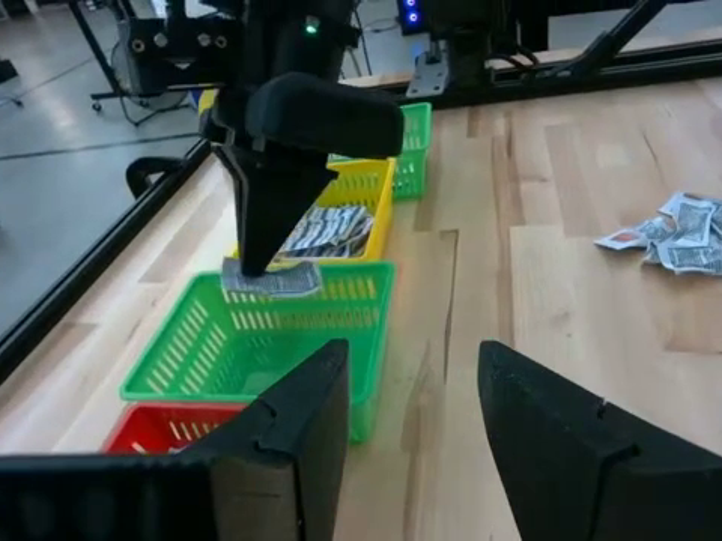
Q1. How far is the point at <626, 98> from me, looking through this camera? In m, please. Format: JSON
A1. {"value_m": 0.564}

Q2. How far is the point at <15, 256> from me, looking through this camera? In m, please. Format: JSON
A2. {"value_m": 2.569}

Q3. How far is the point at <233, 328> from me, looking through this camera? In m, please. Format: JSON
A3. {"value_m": 0.378}

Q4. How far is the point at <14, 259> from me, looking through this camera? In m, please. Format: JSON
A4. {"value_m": 2.557}

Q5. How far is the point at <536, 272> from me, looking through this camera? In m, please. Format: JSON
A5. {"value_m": 0.370}

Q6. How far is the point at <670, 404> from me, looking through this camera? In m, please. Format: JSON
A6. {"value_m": 0.263}

